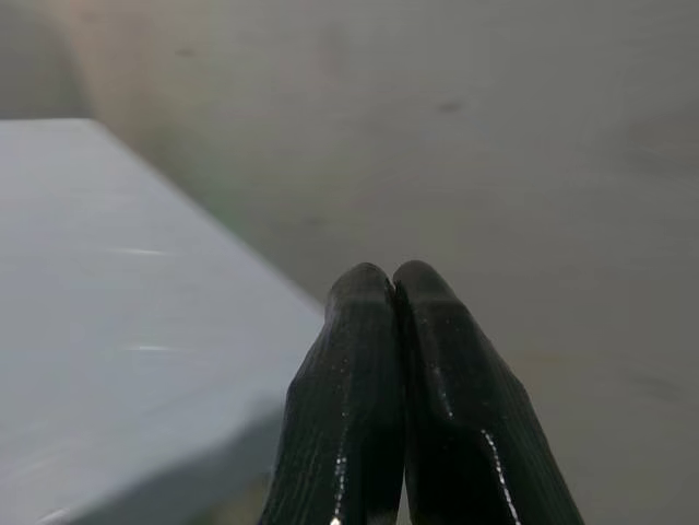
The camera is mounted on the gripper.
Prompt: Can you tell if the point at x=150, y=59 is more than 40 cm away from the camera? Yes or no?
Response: yes

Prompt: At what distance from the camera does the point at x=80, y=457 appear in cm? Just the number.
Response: 19.5

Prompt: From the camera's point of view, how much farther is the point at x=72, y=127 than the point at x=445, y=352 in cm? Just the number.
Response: 71.6

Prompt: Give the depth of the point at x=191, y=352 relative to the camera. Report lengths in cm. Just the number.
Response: 25.8

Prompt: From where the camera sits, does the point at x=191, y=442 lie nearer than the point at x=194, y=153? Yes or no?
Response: yes

